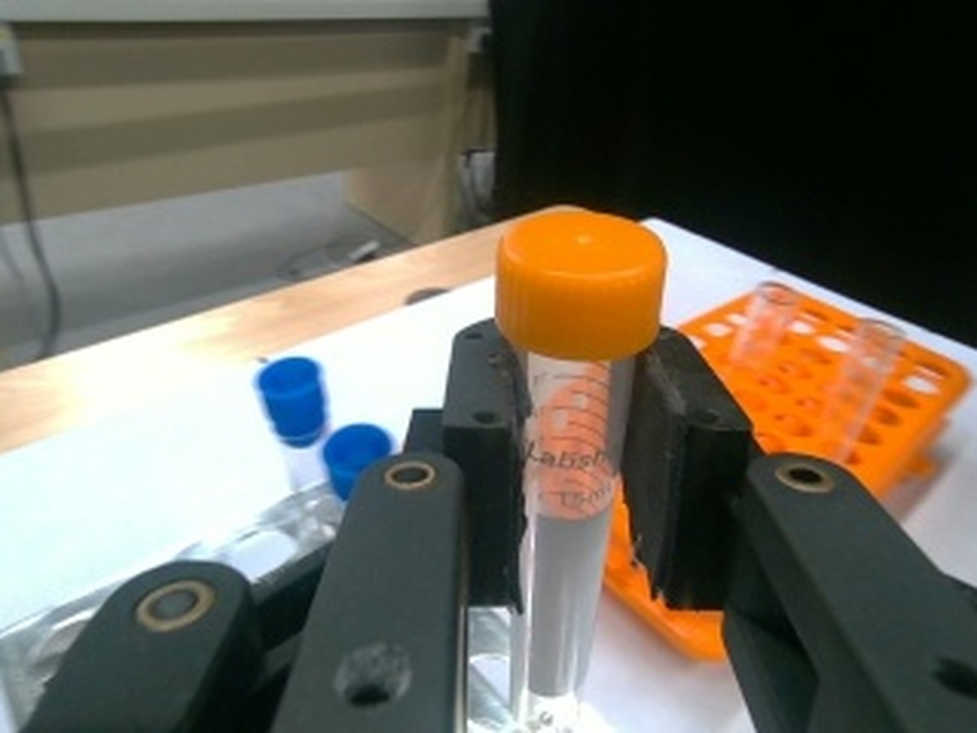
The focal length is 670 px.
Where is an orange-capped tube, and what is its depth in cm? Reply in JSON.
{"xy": [581, 258], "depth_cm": 8.0}
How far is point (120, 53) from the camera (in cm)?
123.5
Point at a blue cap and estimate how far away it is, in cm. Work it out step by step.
Pixel: (288, 380)
Endpoints: (285, 358), (302, 445)
Size in the image = sqrt((302 - 285)**2 + (445 - 358)**2) = 89 px
Real size ~ 2.3 cm
Depth = focal length * real size / size in the image = 670 * 2.3 / 89 = 17.3 cm
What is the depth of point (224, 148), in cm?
147.1
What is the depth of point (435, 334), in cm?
42.2
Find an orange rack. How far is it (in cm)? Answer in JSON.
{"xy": [780, 389], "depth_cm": 32.3}
